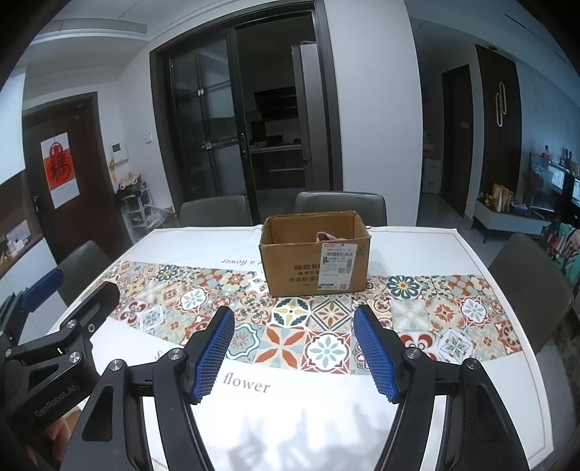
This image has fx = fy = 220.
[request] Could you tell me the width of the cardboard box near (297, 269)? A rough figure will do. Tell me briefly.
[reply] That'd be about 227 mm.
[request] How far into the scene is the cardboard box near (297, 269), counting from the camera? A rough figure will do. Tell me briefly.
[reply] 482 mm or so.
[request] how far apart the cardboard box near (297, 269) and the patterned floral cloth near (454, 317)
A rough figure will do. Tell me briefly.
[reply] It's about 384 mm.
